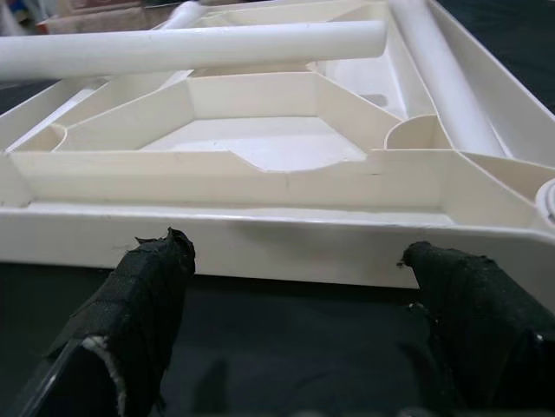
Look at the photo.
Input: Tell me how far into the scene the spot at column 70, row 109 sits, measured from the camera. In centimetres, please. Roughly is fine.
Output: 24 centimetres
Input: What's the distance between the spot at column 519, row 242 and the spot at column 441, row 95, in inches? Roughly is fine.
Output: 6 inches
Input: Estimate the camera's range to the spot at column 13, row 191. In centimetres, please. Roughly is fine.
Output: 20 centimetres
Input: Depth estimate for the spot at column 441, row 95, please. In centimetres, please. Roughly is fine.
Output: 23 centimetres
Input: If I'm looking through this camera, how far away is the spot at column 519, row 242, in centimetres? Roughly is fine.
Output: 10 centimetres
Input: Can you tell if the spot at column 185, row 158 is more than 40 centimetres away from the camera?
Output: No
